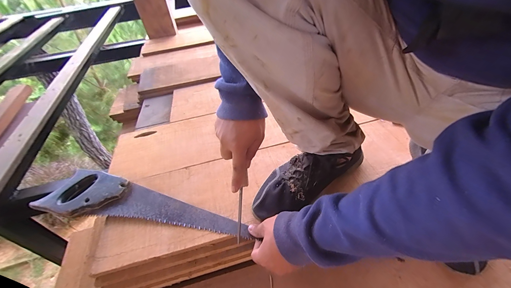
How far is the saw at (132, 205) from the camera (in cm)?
44.4
